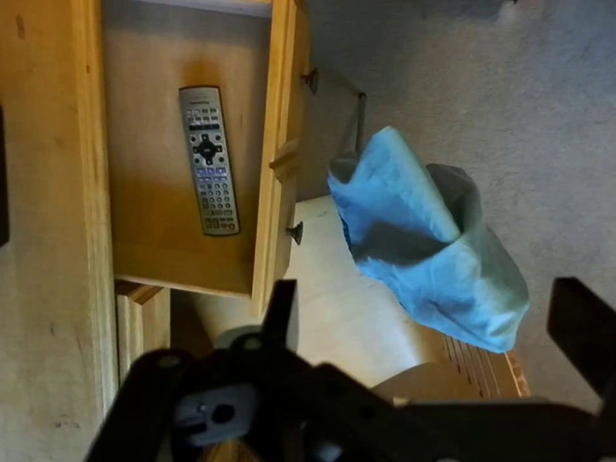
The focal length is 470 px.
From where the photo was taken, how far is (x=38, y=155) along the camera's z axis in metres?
0.51

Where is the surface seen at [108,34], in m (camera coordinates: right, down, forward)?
(-0.253, -0.250, 0.621)

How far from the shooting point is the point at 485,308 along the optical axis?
0.42 m

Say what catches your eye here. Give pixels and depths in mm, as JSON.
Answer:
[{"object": "open drawer", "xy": [273, 171], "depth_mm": 522}, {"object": "grey remote", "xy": [209, 160], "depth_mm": 633}]

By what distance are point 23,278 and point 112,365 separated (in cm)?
14.1

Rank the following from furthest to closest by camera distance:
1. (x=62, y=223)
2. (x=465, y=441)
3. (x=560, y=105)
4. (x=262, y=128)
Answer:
(x=560, y=105), (x=262, y=128), (x=62, y=223), (x=465, y=441)

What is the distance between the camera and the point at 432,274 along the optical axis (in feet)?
1.48

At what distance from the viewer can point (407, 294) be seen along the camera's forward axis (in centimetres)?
56.9

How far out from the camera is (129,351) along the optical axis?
60.9 centimetres

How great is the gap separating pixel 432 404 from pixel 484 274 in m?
0.36

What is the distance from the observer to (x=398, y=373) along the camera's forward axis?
884 millimetres

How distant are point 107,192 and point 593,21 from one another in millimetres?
1096

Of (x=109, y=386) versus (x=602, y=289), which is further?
(x=602, y=289)

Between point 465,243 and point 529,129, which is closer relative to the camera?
point 465,243

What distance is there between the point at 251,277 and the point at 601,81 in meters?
0.98

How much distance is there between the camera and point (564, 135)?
1.12m

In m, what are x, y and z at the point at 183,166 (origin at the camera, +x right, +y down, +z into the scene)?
(-0.169, -0.088, 0.658)

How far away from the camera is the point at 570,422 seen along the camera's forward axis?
87 millimetres
